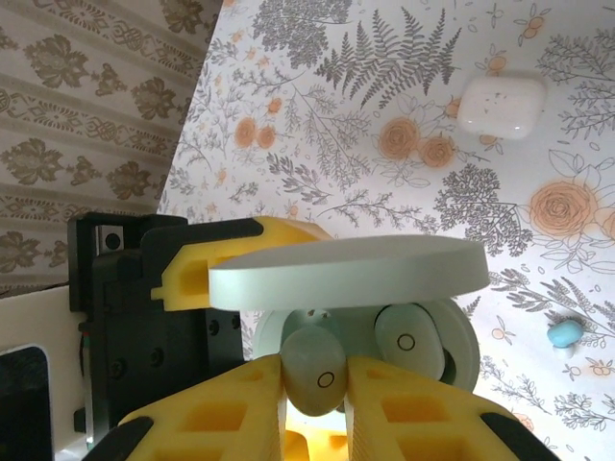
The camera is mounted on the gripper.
Q1. Determine the lateral and vertical displacement of the end effector required to align it with the closed white case at pixel (502, 104) in the gripper frame. (in mm)
A1. right: 145 mm, up: 39 mm

Q2. Is the separation between the loose teal earbud at pixel (565, 333) and the tool tip below 200 mm? Write 1 for yes and 0 for no.
A2. 0

Q3. Euclidean distance, fingertips → the lid at pixel (346, 274)? (in mm)
A3. approx. 41 mm

Q4. The pale green earbud at pixel (312, 370) is the target. How far do I shift sideways and vertically to align? (in mm)
A4. left: 1 mm, up: 10 mm

Q5. Robot, how far forward along the approach axis is the closed white case at pixel (502, 104) from your fingertips? (in mm)
A5. approx. 223 mm

